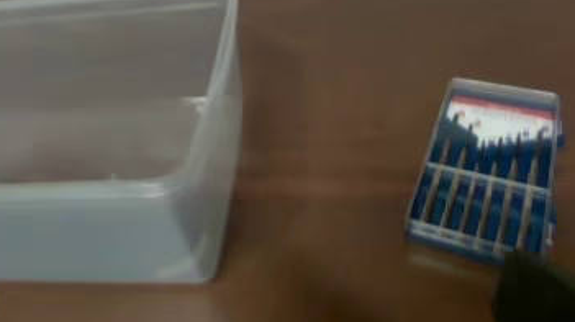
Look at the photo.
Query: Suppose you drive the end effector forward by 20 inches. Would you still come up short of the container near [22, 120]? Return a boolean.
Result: False
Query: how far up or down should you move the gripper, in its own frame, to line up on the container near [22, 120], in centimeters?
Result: Go 12.7 centimeters down.
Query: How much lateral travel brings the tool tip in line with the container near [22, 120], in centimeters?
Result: It comes to 18.1 centimeters left.
